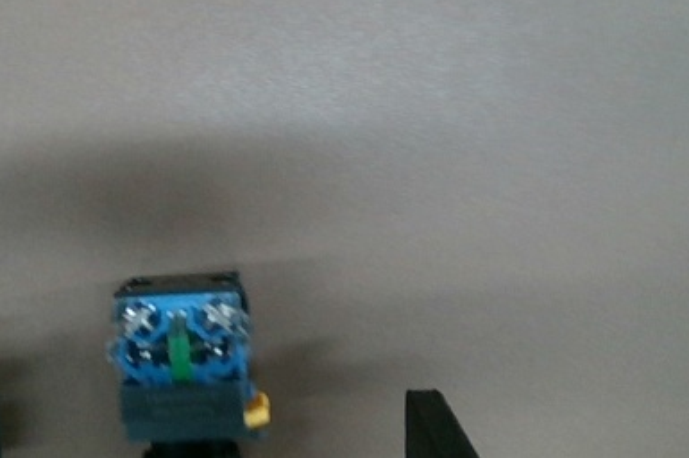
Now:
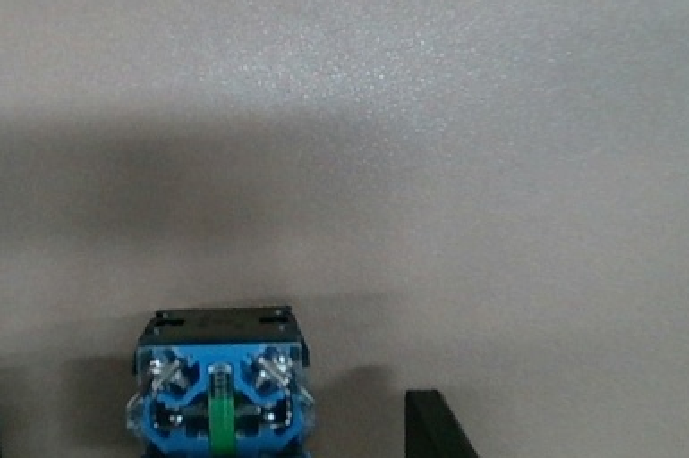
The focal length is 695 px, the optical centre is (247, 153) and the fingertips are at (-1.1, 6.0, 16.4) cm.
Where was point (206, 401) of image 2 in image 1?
[167, 340]
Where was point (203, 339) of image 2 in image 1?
[163, 292]
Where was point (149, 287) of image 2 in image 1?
[127, 257]
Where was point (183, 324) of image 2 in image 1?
[150, 284]
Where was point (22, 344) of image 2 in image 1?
[27, 304]
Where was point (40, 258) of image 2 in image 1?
[39, 240]
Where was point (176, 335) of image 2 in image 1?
[143, 291]
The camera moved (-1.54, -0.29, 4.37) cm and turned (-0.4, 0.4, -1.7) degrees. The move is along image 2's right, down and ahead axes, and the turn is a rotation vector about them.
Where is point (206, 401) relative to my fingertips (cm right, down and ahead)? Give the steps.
Same point in image 1: (167, 340)
Lens distortion: small
Without the rotation = (167, 340) rotated by (0.4, -0.4, 1.7) degrees = (157, 332)
Disparity in y = 332 - 401 = -69 px
Pixels from centre = 332 - 153 = 179 px
Depth = (focal length × move down - pixels from centre × move ahead) / disparity = (695 × (-0.29) - 179 × 4.37) / (-69) = (-201.55 - 782.23) / (-69) = -983.78 / (-69) = 14.3 cm
Right of the camera = (x - centre x) × depth / focal length = (206 - 247) × 14.3 / 695 = -0.8 cm
Down from the camera = (y - centre y) × depth / focal length = (401 - 153) × 14.3 / 695 = 5.1 cm
Offset = (right, down, depth) - fingertips = (-0.8, 5.1, 14.3) - (-1.1, 6.0, 16.4) = (0.3, -0.9, -2.1) cm
If I closed now, would that point be between the fingertips? maybe
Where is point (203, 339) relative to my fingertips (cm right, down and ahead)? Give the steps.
Same point in image 1: (163, 292)
Lens distortion: small
Without the rotation = (163, 292) rotated by (0.4, -0.4, 1.7) degrees = (154, 284)
Disparity in y = 284 - 339 = -55 px
Pixels from centre = 284 - 153 = 131 px
Depth = (focal length × move down - pixels from centre × move ahead) / disparity = (695 × (-0.29) - 131 × 4.37) / (-55) = (-201.55 - 572.47) / (-55) = -774.02 / (-55) = 14.1 cm
Right of the camera = (x - centre x) × depth / focal length = (203 - 247) × 14.1 / 695 = -0.9 cm
Down from the camera = (y - centre y) × depth / focal length = (339 - 153) × 14.1 / 695 = 3.8 cm
Offset = (right, down, depth) - fingertips = (-0.9, 3.8, 14.1) - (-1.1, 6.0, 16.4) = (0.2, -2.2, -2.3) cm
If I closed now, would that point be between the fingertips? no
